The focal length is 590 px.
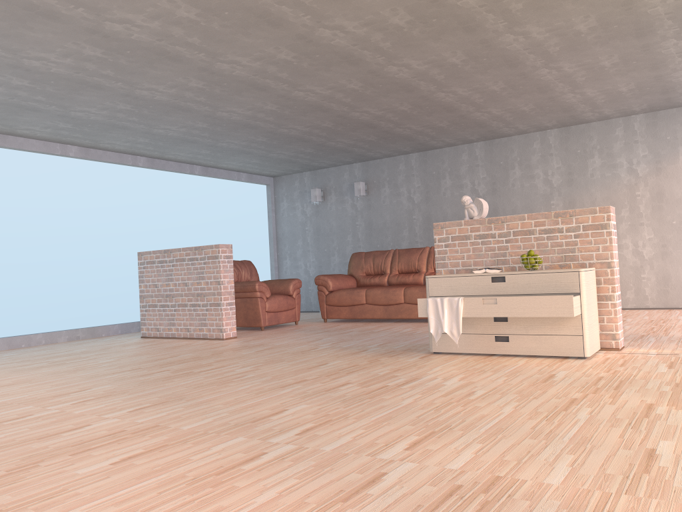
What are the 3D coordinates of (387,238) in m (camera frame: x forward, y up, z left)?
(9.51, 0.28, -0.74)

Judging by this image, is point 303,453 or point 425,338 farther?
point 425,338

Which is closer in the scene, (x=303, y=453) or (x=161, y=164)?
(x=303, y=453)

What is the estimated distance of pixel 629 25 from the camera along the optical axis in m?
4.58

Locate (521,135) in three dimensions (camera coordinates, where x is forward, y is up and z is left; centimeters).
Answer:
(831, 170, -254)

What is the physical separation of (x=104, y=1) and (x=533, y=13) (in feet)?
9.65

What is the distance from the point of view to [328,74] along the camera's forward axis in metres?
5.35

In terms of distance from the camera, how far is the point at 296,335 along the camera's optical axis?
21.5 ft

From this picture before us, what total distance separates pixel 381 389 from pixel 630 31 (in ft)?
11.7

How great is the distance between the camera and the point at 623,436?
2241 millimetres

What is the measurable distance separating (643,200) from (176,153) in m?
6.25

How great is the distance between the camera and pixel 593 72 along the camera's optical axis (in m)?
5.70

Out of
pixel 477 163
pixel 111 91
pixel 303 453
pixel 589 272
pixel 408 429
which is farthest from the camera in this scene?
pixel 477 163

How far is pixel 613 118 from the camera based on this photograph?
762 centimetres

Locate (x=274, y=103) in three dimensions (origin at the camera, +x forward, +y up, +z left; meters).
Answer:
(6.17, 1.59, 0.70)

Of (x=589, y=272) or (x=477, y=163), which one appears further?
(x=477, y=163)

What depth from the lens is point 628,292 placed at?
7.57 metres

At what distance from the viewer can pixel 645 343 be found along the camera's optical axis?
4571 mm

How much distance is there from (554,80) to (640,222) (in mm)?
2660

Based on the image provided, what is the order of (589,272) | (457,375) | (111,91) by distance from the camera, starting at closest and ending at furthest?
1. (457,375)
2. (589,272)
3. (111,91)

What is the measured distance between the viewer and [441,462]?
206 centimetres

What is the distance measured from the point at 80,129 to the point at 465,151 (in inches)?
206

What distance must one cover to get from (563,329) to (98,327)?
5.94 metres
